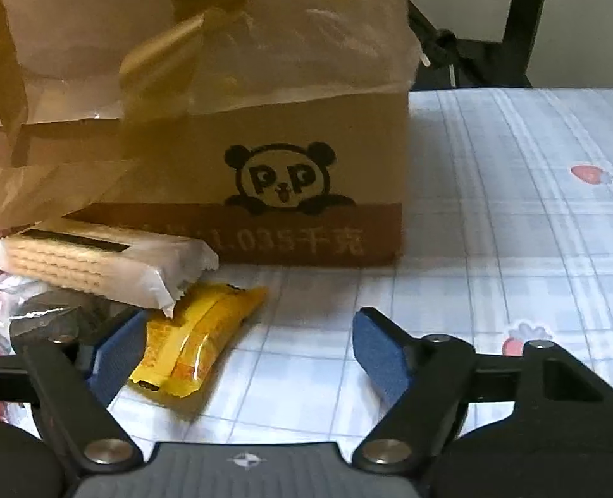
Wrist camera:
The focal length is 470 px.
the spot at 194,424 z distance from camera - 16.6 cm
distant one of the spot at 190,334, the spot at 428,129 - The spot at 428,129
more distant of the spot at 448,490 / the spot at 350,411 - The spot at 350,411
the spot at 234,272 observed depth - 23.6 cm
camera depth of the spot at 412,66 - 17.5 cm
